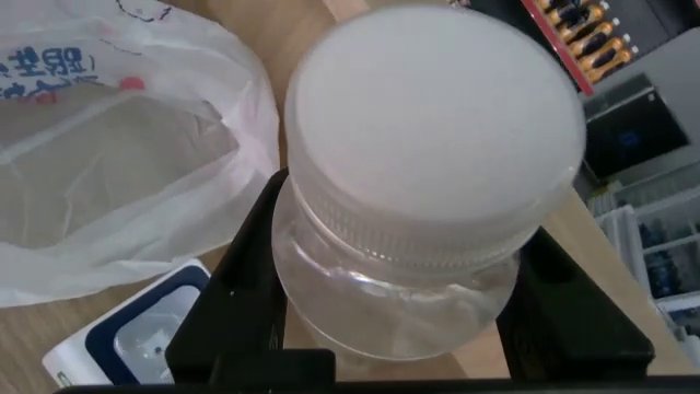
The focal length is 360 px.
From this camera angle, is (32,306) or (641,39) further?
(641,39)

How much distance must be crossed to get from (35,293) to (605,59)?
1.877 meters

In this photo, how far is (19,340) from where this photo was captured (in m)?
0.264

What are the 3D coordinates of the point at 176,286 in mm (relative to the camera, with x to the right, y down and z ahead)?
(-137, 75, 287)

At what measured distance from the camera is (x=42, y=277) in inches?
9.32

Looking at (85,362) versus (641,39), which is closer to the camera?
(85,362)

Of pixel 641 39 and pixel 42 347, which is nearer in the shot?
pixel 42 347

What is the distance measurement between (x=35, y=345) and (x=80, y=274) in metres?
0.070

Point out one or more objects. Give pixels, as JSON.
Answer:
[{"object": "clear jar", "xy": [432, 131]}]

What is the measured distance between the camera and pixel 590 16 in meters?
1.426

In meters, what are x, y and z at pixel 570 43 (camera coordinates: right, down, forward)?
(0.949, -0.633, 1.497)

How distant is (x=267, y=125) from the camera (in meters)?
0.366

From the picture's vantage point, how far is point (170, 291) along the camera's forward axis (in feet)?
0.932

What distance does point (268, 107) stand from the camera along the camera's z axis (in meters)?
0.362

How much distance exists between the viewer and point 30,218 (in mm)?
296

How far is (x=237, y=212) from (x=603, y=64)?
5.588ft

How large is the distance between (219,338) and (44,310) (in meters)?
0.304

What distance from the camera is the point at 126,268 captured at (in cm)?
27.7
